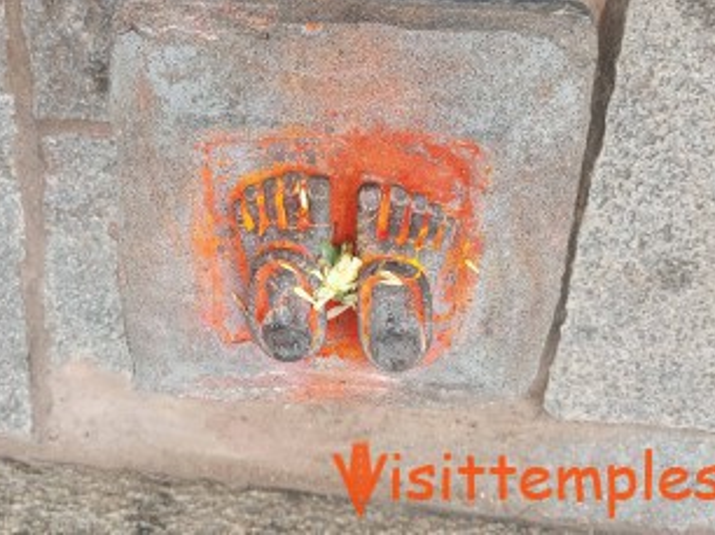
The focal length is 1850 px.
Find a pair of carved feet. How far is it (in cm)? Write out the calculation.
Pixel: (382, 276)
Edge pixels: (241, 244), (431, 288)
Size in the image = √((431 − 241)² + (288 − 244)²) = 195 px
Physical size ≈ 18.1 cm
Depth = focal length × physical size / size in the image = 1850 × 18.1 / 195 = 171.7 cm
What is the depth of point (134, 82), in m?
1.709
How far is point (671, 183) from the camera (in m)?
1.815
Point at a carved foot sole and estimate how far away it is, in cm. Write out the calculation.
Pixel: (398, 274)
Edge pixels: (393, 370), (400, 188)
Size in the image = √((400 − 393)² + (370 − 188)²) = 182 px
Physical size ≈ 16.9 cm
Depth = focal length × physical size / size in the image = 1850 × 16.9 / 182 = 171.8 cm
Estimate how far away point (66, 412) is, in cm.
204.0
